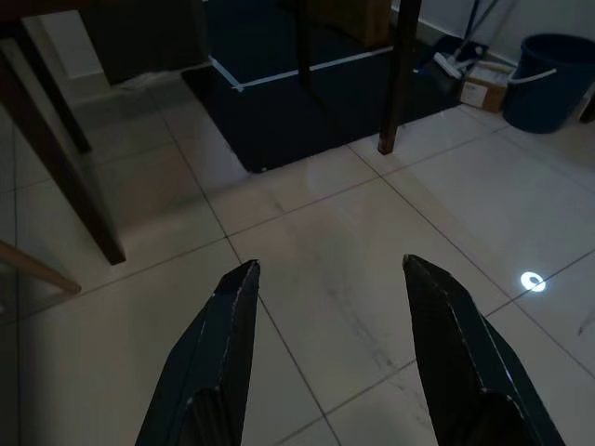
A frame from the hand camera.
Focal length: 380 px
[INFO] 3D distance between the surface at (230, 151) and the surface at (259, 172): 6.2 in
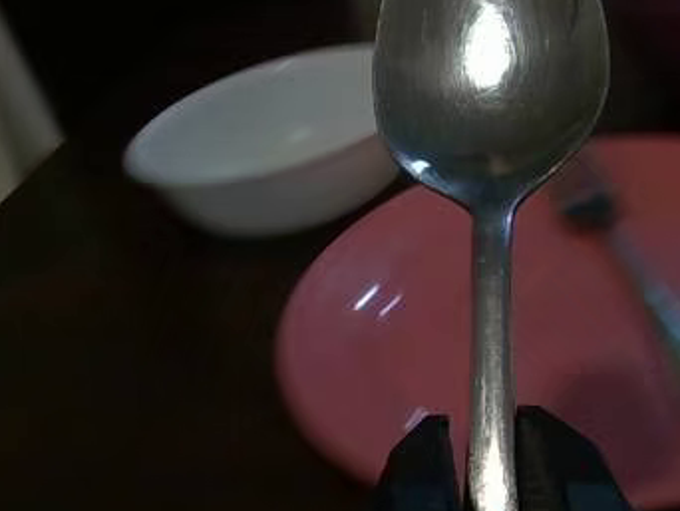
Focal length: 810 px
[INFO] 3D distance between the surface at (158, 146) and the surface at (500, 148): 12.1 in
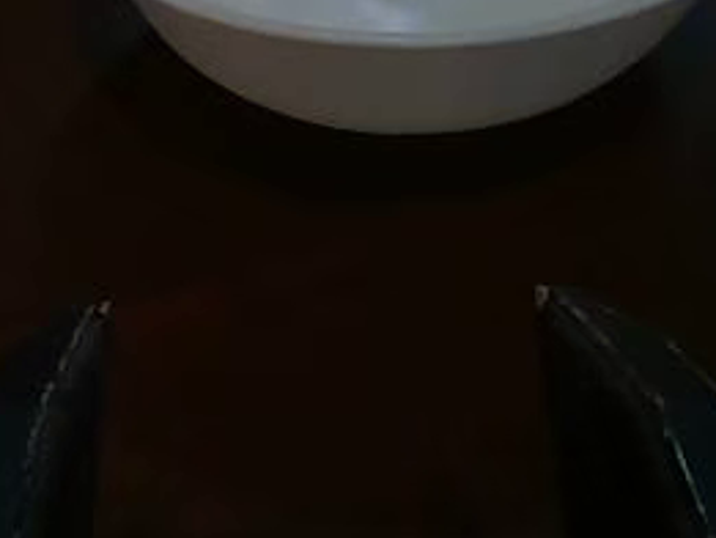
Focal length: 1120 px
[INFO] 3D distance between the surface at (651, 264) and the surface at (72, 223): 4.4 in
